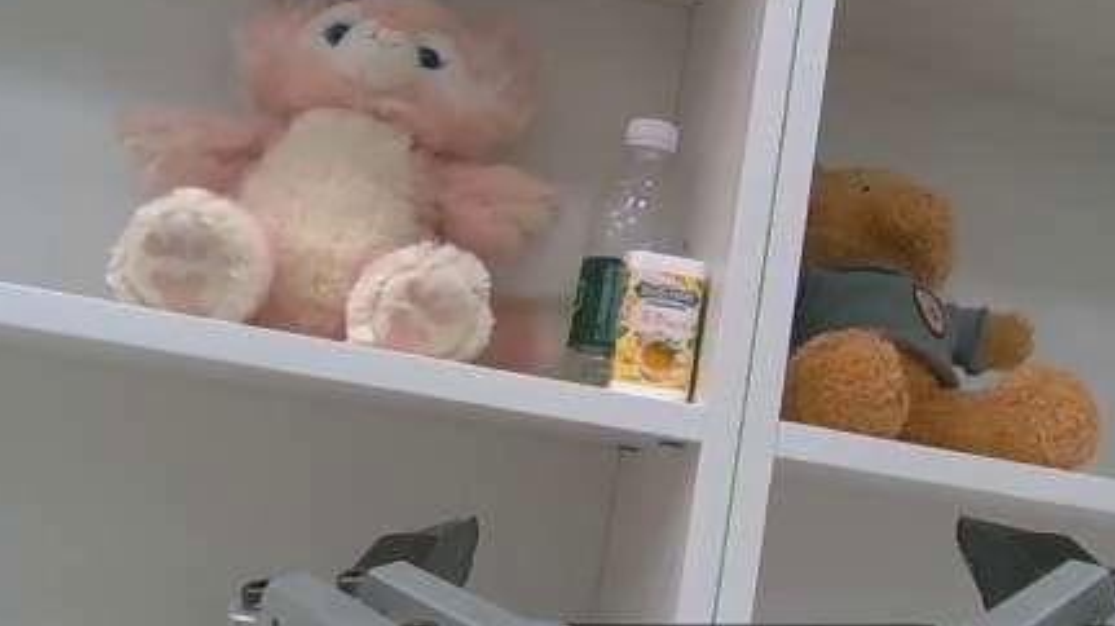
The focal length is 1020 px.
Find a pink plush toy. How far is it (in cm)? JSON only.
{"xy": [340, 213], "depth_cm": 56.2}
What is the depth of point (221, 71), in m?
0.701
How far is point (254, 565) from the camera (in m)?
0.664
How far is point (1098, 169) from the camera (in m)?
0.845
